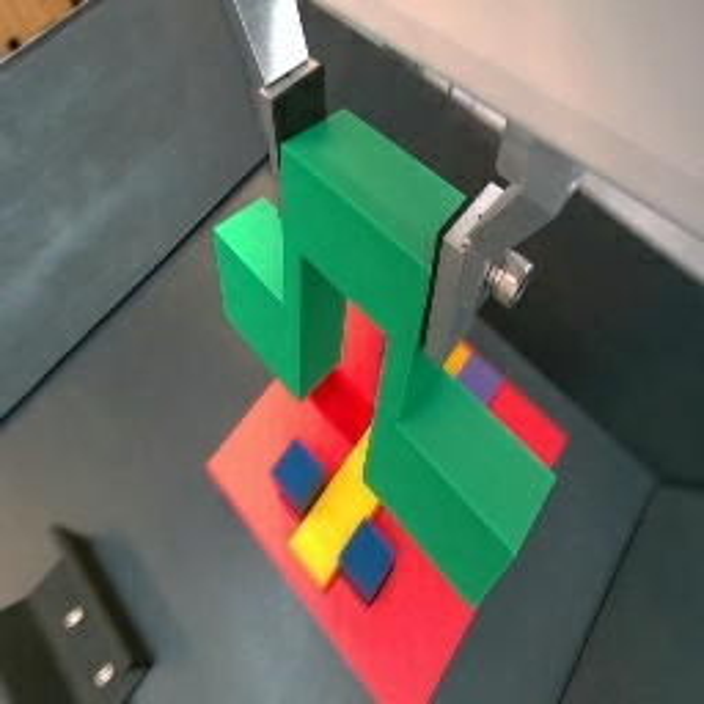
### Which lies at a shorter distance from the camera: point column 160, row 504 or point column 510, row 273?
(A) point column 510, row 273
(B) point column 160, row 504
(A)

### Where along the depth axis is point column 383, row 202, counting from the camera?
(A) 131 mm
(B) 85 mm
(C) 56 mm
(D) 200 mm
(A)

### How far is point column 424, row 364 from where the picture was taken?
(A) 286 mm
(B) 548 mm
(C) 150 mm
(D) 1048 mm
(C)

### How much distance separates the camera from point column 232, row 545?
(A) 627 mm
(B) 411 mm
(B)

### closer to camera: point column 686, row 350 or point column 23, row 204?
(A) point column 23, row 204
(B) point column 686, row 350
(B)

